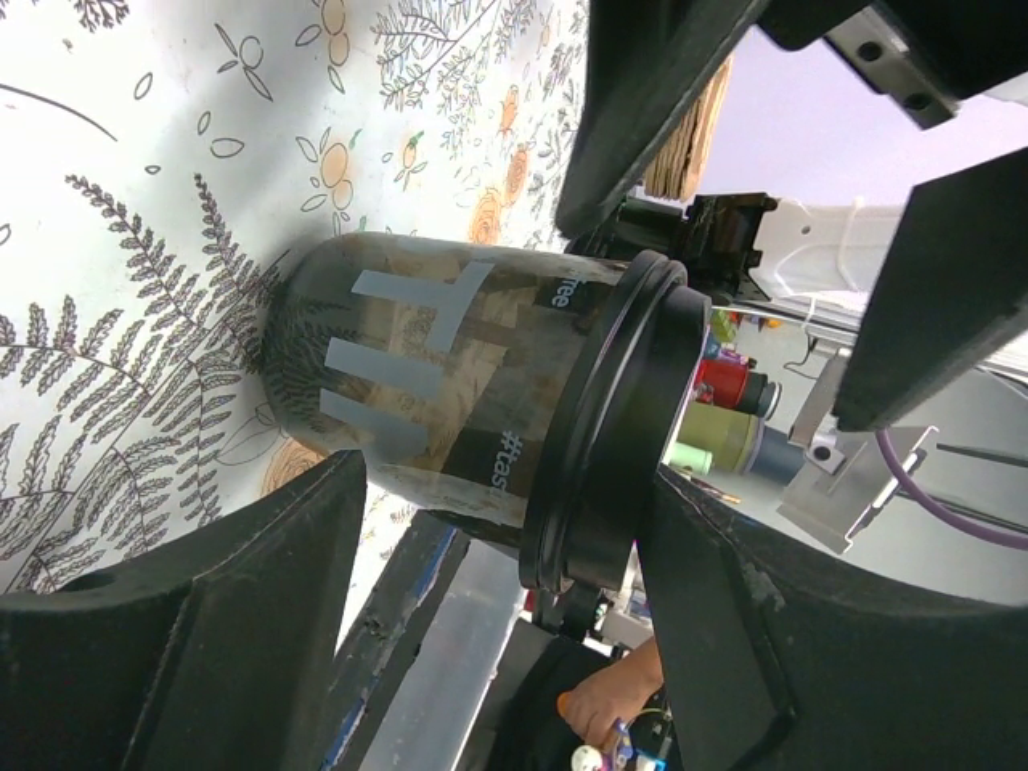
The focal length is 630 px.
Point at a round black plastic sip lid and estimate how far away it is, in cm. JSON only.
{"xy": [622, 400], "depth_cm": 12.7}
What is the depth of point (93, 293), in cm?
11.8
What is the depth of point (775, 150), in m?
0.751
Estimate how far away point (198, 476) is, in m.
0.161
